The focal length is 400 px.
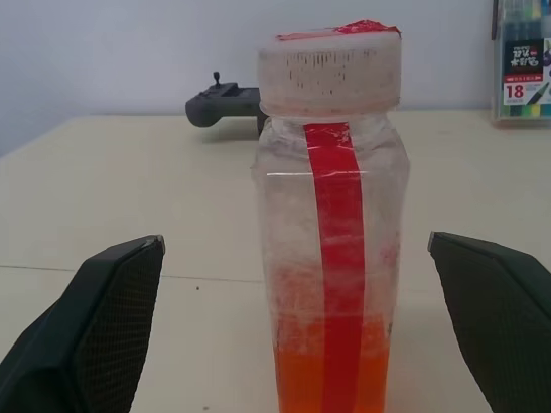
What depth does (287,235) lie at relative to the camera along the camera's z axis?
11.0cm

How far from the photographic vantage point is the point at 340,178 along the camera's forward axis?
3.84 inches

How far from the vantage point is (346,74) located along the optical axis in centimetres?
9.4

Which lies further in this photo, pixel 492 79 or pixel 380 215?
pixel 492 79

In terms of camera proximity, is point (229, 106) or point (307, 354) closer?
point (307, 354)

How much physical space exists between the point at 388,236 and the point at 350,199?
0.019 meters

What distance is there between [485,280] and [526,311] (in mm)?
12

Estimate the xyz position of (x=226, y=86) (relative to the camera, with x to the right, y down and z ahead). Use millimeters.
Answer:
(-63, -154, 511)

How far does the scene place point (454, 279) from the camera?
89 mm

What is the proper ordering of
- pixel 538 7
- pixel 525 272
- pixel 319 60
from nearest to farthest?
pixel 525 272, pixel 319 60, pixel 538 7

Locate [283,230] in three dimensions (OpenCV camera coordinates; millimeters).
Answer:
(2, 7, 110)

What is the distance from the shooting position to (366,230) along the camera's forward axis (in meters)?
0.106

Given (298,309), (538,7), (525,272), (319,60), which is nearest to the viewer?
(525,272)

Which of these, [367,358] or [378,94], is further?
[367,358]

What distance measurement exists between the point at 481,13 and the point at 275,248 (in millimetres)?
527

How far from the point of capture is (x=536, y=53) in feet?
1.488

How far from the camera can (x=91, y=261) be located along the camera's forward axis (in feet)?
0.248

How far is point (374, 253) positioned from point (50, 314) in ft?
0.261

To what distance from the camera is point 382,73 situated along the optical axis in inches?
3.78

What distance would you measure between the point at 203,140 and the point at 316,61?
1.423 ft

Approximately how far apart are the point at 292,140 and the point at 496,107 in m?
0.461

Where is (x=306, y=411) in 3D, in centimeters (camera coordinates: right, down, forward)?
(1.1, 7.3, 14.0)

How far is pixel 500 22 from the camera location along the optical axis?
46.6 cm
